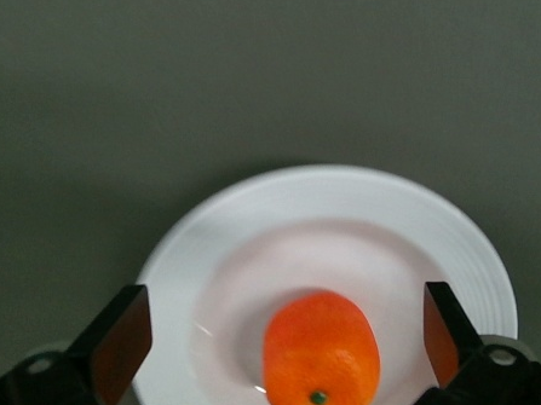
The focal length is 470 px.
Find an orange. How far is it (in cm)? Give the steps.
Location: (321, 353)
Edge pixels: (263, 356), (379, 356)
Size in the image = 379 − 263 = 116 px
True size ≈ 6.4 cm
Distance from the camera = focal length × true size ÷ size in the image = 470 × 6.4 ÷ 116 = 25.9 cm
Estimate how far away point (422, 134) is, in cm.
27.5
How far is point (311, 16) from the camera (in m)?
0.257
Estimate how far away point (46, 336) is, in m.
0.295
